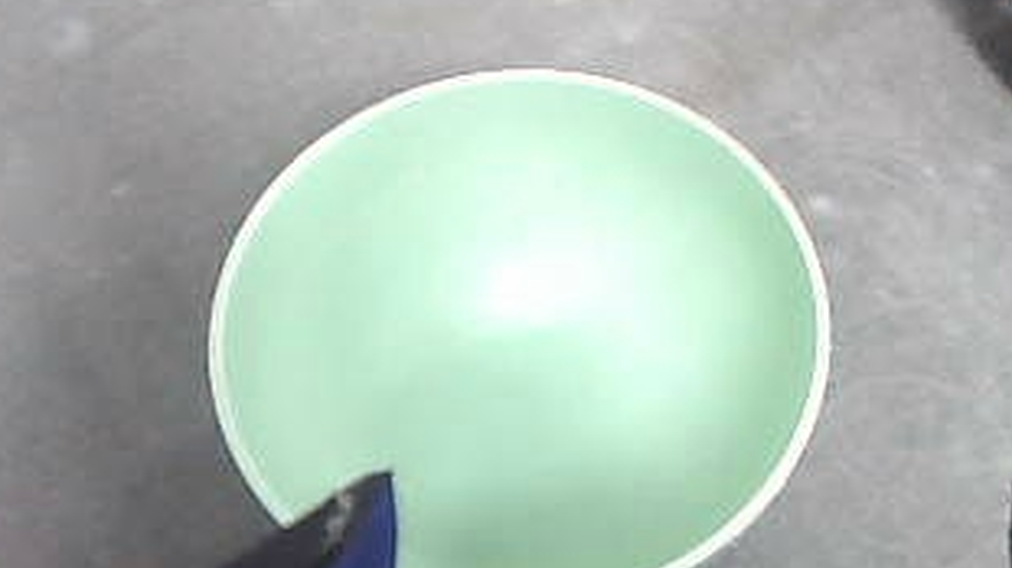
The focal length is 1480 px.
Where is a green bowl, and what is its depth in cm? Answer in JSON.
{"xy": [530, 295], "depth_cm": 43.2}
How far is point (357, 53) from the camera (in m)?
0.495
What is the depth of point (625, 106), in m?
0.402
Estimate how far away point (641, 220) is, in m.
0.417
